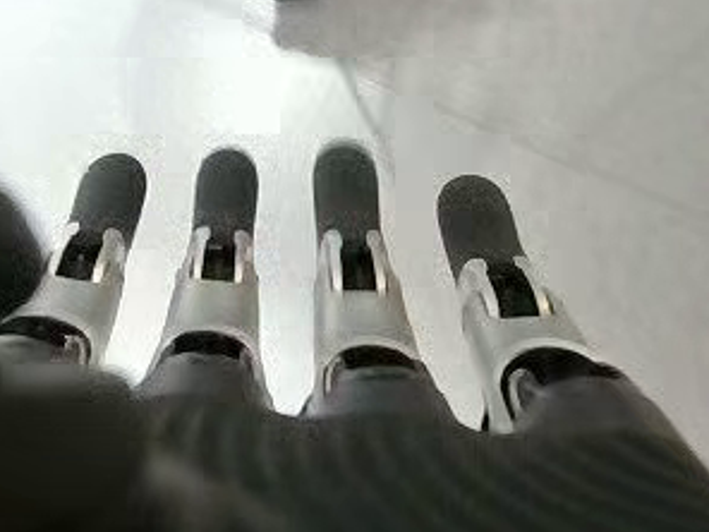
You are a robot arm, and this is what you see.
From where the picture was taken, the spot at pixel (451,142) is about 45.4 cm away.
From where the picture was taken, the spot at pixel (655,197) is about 46.8 cm away.
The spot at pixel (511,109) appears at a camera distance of 45.0 cm.
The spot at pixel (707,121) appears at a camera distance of 45.5 cm.
